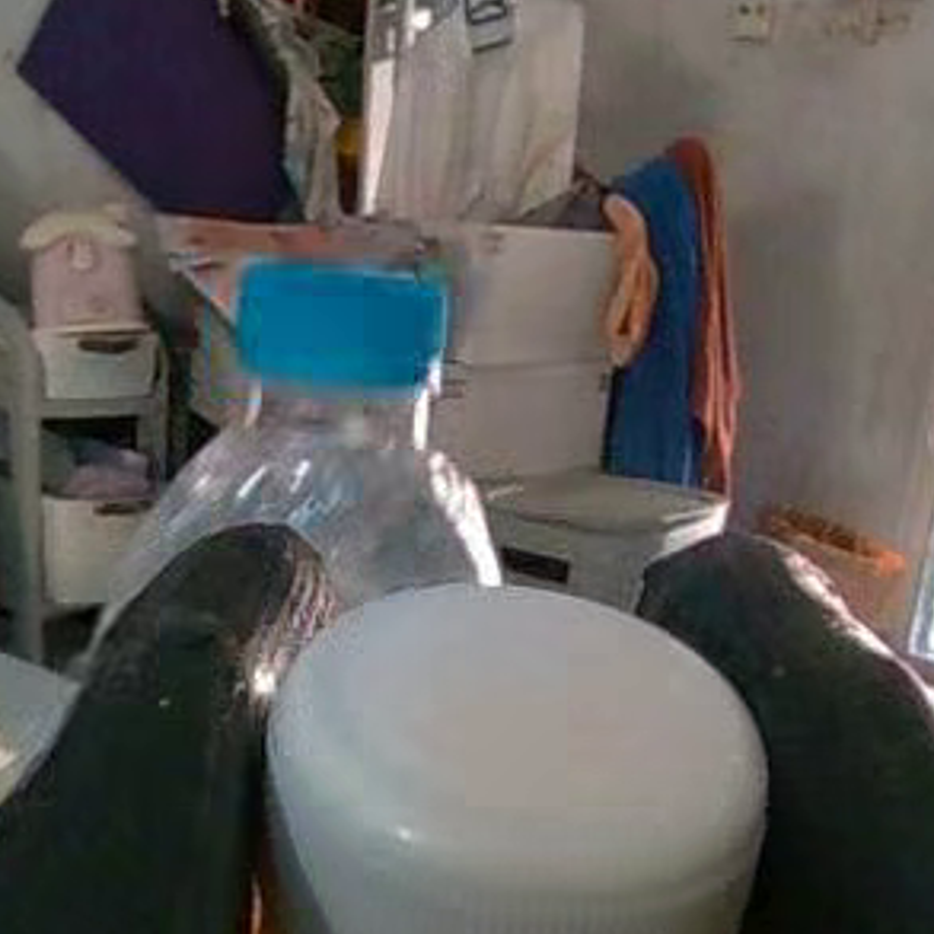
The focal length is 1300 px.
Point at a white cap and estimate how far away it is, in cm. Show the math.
Position in the image: (524, 782)
Opposite edges: (274, 796), (754, 863)
Span in pixels = sqrt((754 - 274)**2 + (863 - 796)**2) = 485 px
Real span ~ 2.5 cm
Depth = focal length * real span / span in pixels = 1300 * 2.5 / 485 = 6.7 cm
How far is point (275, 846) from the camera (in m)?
0.068
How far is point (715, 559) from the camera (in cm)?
8.8
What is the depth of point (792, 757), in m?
0.069
